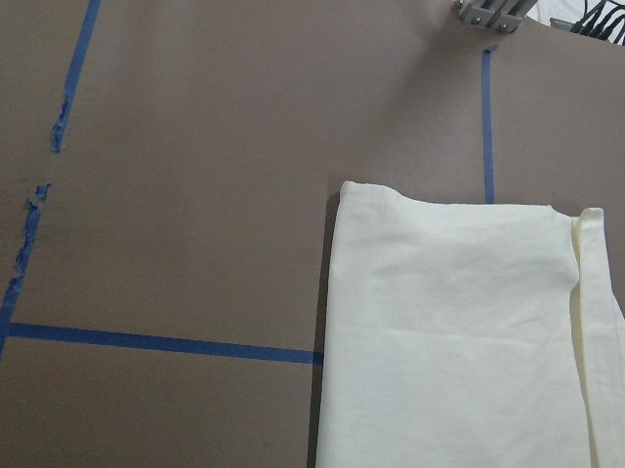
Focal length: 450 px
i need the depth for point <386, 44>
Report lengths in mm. 473 millimetres.
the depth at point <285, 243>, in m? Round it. 0.39 metres.
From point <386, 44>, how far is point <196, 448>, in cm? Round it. 42 centimetres.
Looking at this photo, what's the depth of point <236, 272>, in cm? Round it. 38 centimetres.
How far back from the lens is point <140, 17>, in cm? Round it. 42 centimetres.
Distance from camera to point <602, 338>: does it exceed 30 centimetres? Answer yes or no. Yes.
